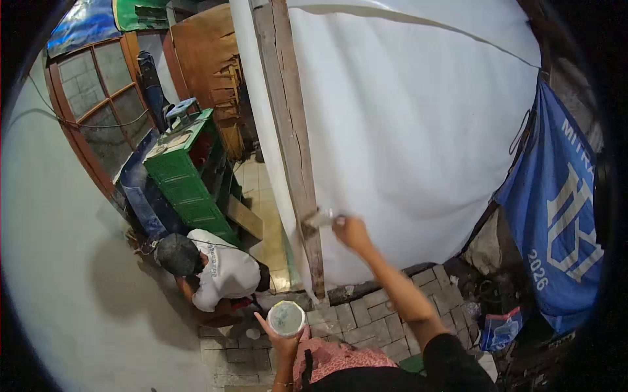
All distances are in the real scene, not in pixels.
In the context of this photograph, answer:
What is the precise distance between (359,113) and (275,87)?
252 millimetres

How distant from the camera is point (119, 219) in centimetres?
80.7

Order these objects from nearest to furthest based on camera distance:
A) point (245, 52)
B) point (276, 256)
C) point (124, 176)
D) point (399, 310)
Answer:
point (245, 52)
point (399, 310)
point (124, 176)
point (276, 256)

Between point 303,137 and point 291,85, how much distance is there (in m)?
0.124

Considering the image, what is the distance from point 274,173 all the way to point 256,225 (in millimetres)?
1427

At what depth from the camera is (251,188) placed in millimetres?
2264

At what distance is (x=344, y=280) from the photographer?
55.71 inches

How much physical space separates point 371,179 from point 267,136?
0.381 metres

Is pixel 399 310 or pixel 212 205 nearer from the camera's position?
pixel 399 310

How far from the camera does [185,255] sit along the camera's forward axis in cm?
68.8

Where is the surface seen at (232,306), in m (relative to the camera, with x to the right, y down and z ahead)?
(-0.453, 0.692, 1.096)

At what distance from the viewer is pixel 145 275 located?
0.797 metres

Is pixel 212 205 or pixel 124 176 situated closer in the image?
pixel 124 176

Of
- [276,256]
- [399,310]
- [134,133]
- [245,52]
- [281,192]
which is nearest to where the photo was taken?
[245,52]

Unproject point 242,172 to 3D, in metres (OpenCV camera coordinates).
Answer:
(-0.779, -0.328, 2.502)

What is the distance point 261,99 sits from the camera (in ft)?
1.176

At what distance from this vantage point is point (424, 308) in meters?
0.306

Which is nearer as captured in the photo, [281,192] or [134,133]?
[281,192]

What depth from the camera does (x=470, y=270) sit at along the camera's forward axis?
4.146 feet

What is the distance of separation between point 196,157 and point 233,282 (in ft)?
2.508

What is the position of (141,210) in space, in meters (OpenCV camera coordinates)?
(-0.845, 0.067, 0.804)

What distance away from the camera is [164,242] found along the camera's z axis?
665 millimetres

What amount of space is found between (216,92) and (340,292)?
2.455 meters
